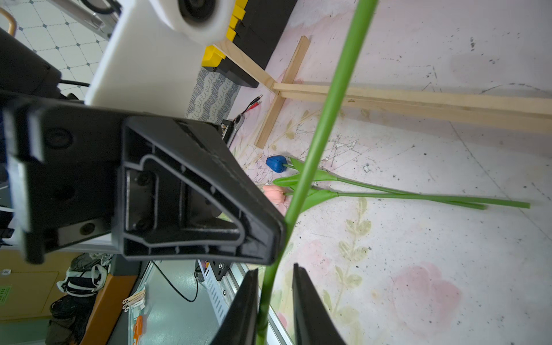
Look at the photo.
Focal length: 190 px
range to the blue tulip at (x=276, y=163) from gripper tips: 0.295 metres
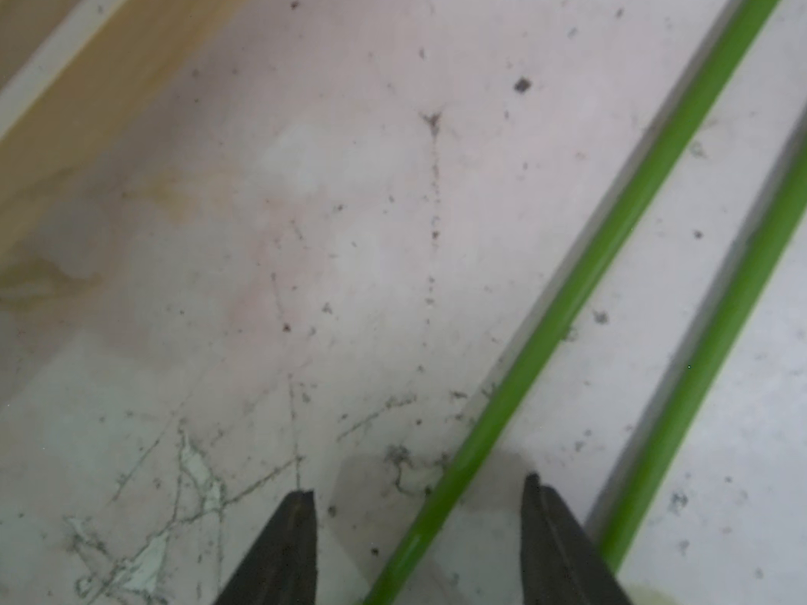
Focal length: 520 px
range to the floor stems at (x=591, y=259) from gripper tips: 0.055 metres
